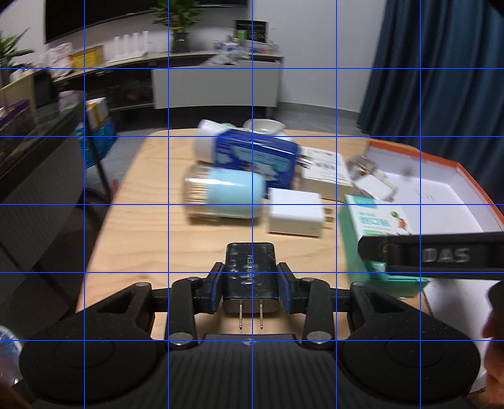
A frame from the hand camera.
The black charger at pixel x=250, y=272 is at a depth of 14.0 cm.
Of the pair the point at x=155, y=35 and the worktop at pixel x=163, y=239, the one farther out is the point at x=155, y=35.
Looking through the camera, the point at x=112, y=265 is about 17.3 cm away.
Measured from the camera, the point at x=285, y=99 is 145.2 cm away.
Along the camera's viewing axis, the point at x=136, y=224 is 20.8 cm out.
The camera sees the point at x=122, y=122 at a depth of 121.9 cm.
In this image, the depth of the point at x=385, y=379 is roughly 3.8 cm.
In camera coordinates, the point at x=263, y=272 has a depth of 14.0 cm.
